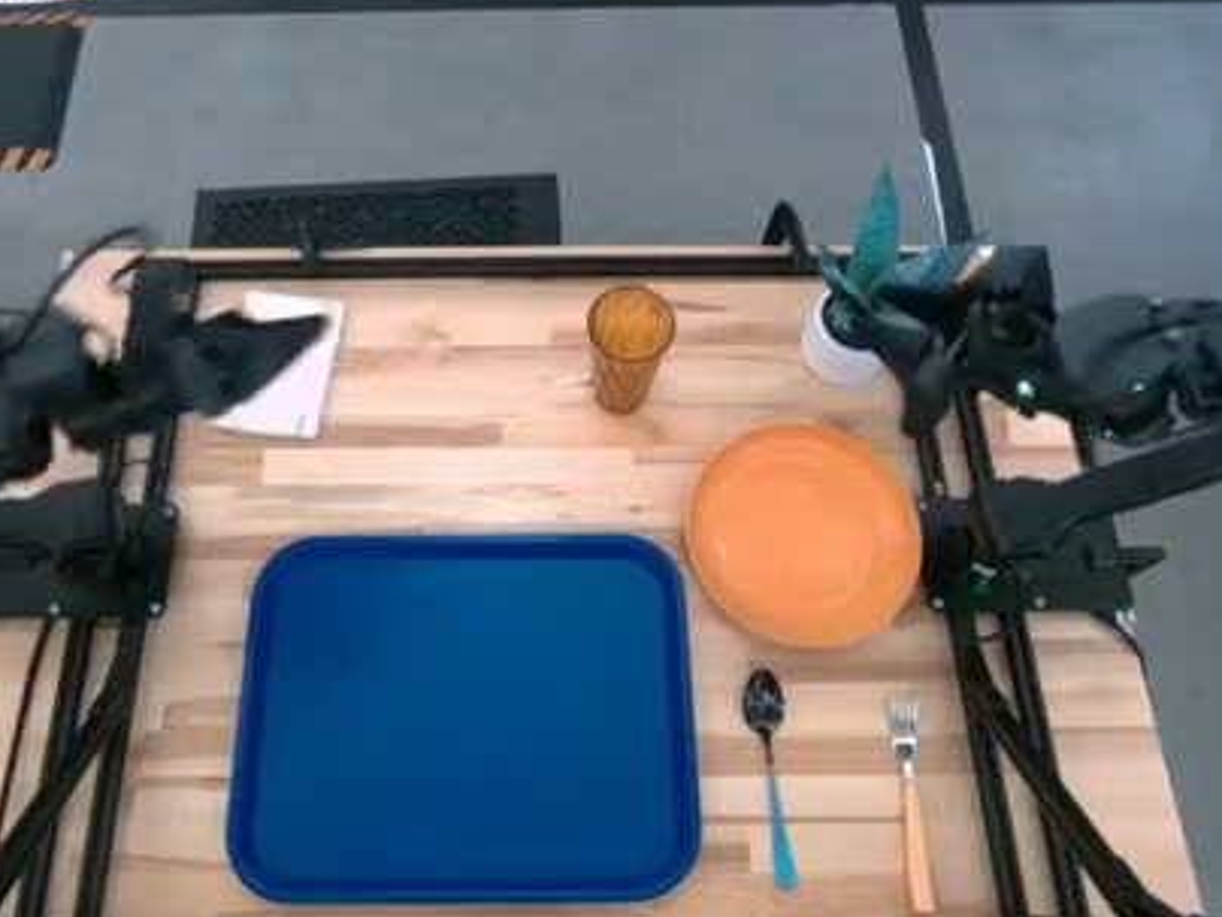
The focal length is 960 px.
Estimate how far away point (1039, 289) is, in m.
0.651
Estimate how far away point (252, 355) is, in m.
0.710
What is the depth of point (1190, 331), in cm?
55.8
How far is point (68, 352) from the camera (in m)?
0.645
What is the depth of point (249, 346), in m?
0.706
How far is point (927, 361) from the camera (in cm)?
65.8
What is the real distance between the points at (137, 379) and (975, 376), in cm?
61.0
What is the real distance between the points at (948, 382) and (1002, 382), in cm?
5.4
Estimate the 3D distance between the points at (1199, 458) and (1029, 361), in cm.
28.8
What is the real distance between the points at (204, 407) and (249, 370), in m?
0.058
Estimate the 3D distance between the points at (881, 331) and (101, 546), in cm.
71.4
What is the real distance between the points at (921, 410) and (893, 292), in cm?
14.2
